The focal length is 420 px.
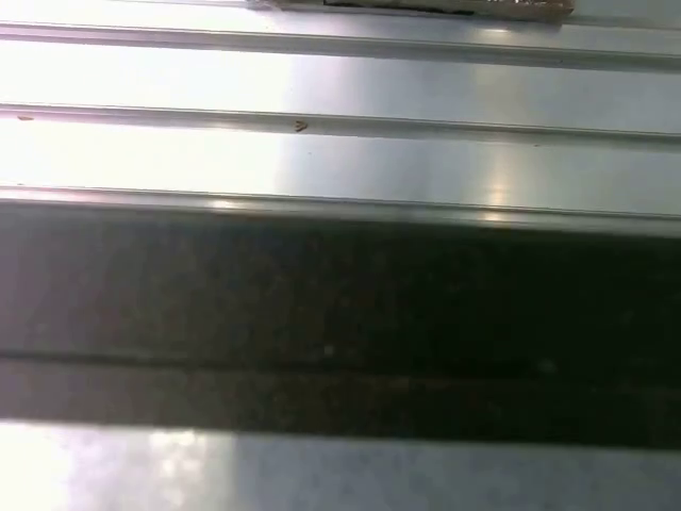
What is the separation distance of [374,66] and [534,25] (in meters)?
0.082

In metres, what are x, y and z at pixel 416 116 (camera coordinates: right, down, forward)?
(0.037, -0.068, 0.200)

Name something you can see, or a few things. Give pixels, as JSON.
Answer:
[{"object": "ribbed table", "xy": [341, 149]}]

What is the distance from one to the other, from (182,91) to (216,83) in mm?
16

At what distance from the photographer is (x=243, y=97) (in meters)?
0.200

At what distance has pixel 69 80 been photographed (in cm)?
19.9

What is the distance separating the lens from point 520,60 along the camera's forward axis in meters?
0.205

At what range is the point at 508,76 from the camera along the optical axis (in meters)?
0.202

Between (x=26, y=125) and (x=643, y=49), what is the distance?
0.969 feet

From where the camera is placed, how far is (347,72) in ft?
0.663

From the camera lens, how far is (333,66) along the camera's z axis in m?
0.203

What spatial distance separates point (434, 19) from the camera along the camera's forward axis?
0.204m

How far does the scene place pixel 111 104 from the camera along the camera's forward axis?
0.646 ft

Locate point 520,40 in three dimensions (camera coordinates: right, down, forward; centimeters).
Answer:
(8.9, -10.7, 20.3)

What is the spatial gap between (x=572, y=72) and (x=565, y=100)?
16 mm
